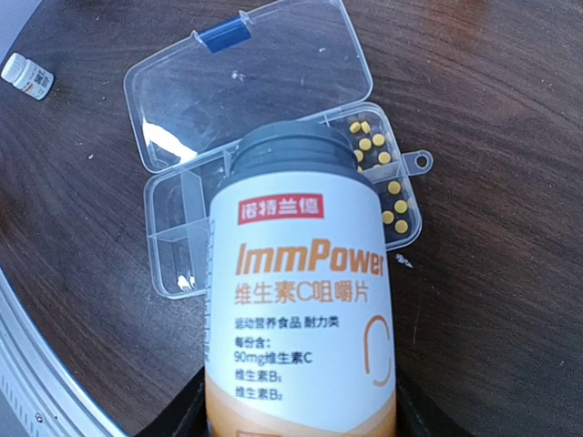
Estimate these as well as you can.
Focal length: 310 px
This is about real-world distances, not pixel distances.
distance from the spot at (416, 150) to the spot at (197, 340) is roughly 146 millimeters
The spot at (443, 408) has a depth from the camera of 111 millimeters.
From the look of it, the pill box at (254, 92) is 166 millimeters from the camera.
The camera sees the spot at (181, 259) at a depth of 143 millimeters.
